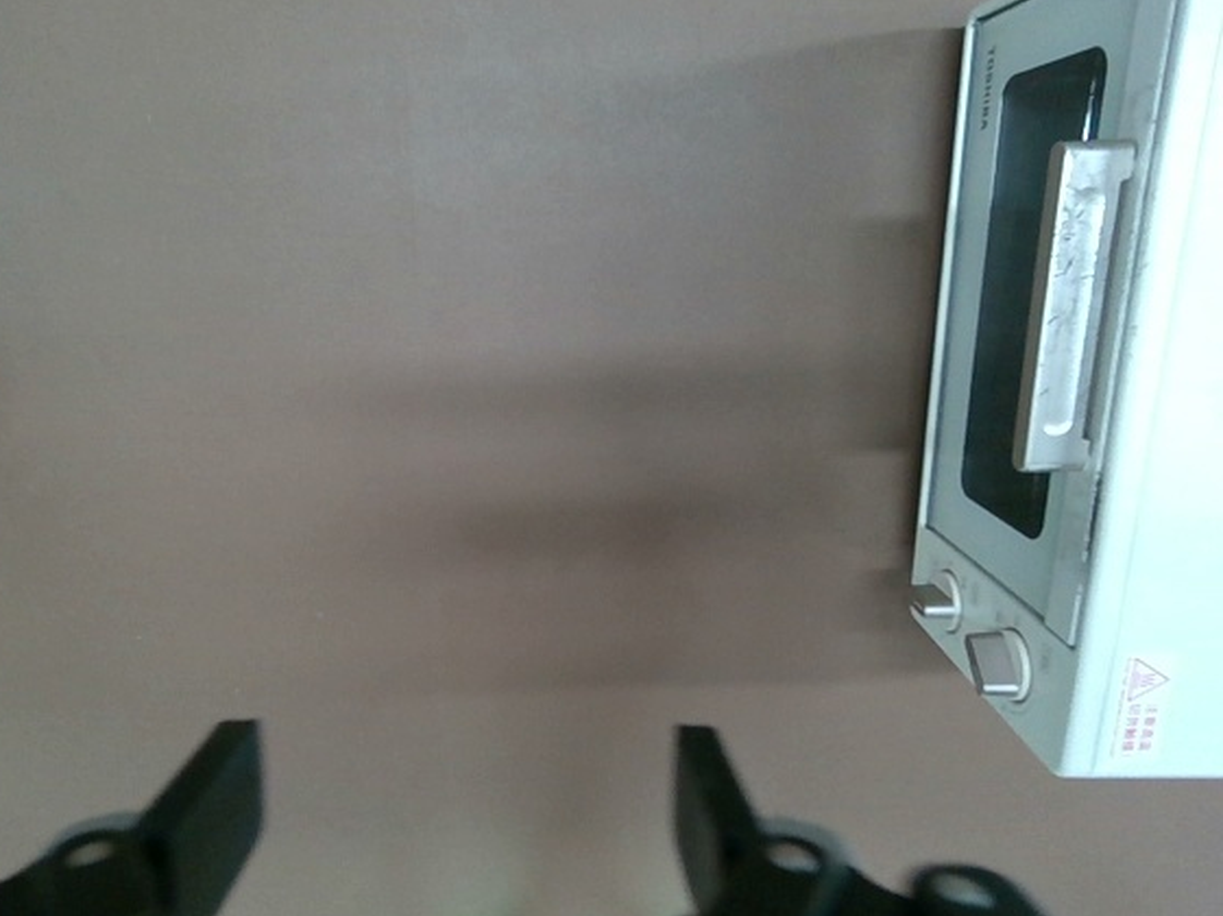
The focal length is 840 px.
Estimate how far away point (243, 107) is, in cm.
50.9
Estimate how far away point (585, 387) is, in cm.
54.7
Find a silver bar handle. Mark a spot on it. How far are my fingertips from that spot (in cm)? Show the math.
Where the fingertips would meet: at (482, 737), depth ~ 15.5 cm
Silver bar handle: at (1088, 173), depth ~ 33.2 cm
Ahead = object depth - fingertip depth = 33.2 - 15.5 = 17.7 cm
Right of the fingertips ~ 23.1 cm
Down from the fingertips ~ -16.3 cm
Straight-line distance = sqrt(ahead**2 + right**2 + down**2) = sqrt(17.7**2 + 23.1**2 + (-16.3)**2) = 33.4 cm
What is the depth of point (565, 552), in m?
0.575
